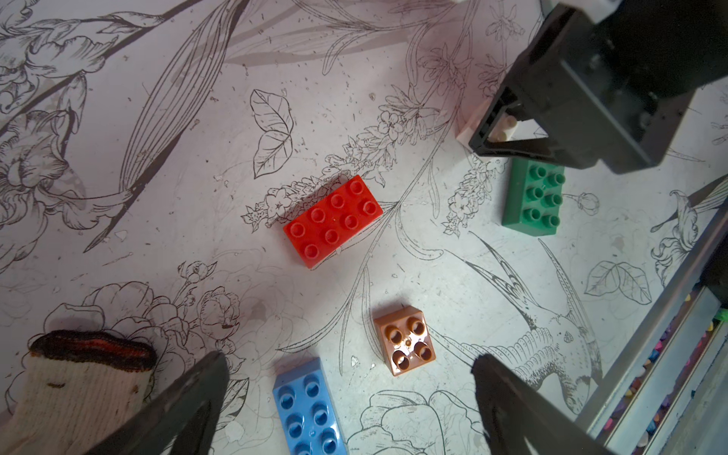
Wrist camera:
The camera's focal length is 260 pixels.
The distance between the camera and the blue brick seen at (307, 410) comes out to 0.157 m.
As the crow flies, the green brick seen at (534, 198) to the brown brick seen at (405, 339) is 0.139 m.
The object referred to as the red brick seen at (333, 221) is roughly 0.063 m long.
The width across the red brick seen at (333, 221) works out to 0.032 m.
